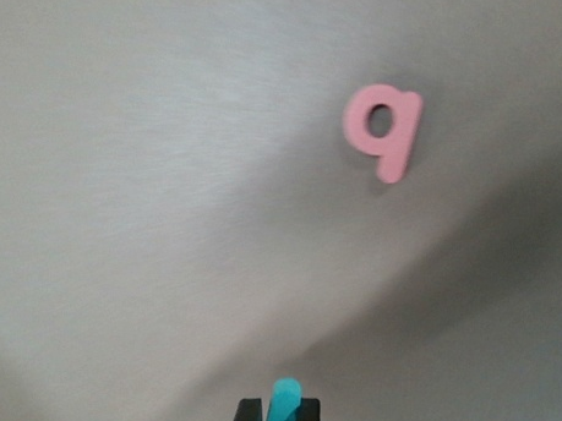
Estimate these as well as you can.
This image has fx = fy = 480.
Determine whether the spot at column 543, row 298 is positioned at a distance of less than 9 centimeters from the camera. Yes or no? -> No
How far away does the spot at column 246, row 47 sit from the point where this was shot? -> The spot at column 246, row 47 has a depth from the camera of 17.8 centimeters.
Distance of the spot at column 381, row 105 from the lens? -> The spot at column 381, row 105 appears at a camera distance of 17.4 centimeters.
